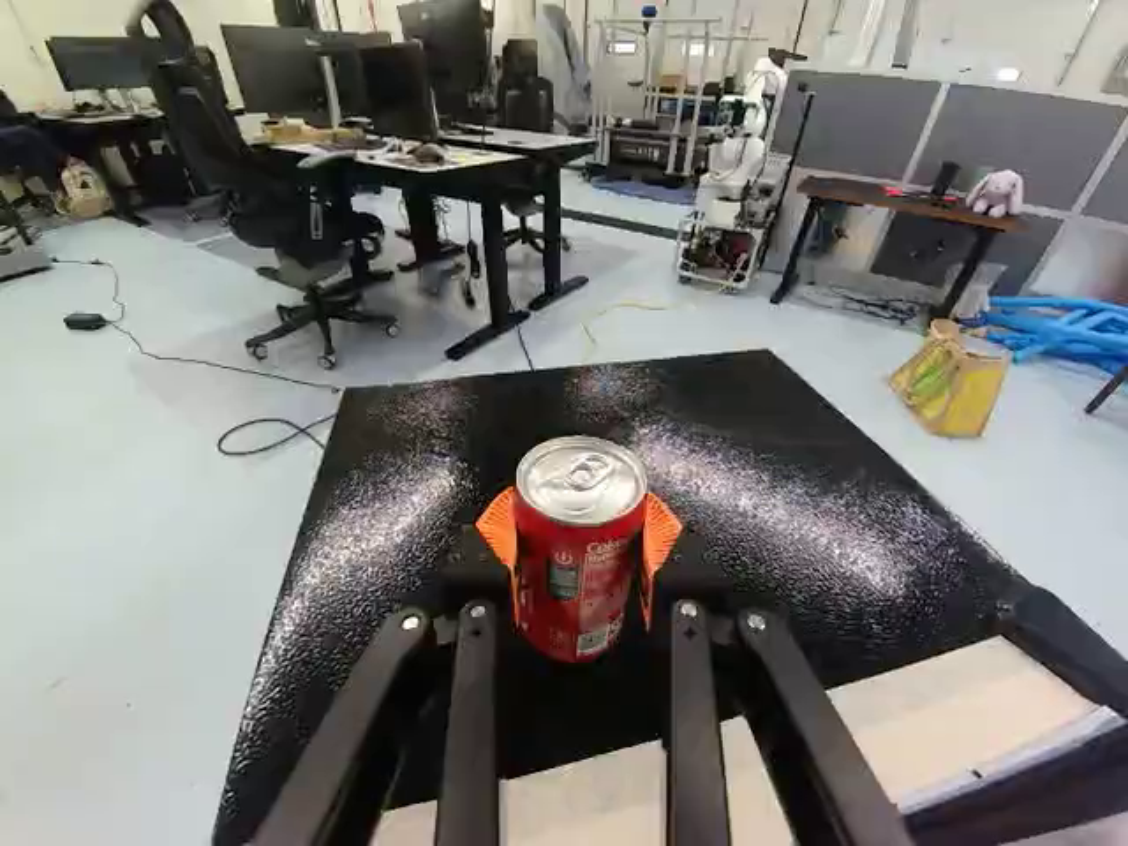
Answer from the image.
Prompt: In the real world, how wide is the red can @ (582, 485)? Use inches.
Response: 1.4 inches

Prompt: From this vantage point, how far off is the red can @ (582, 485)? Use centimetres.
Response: 13.4 centimetres

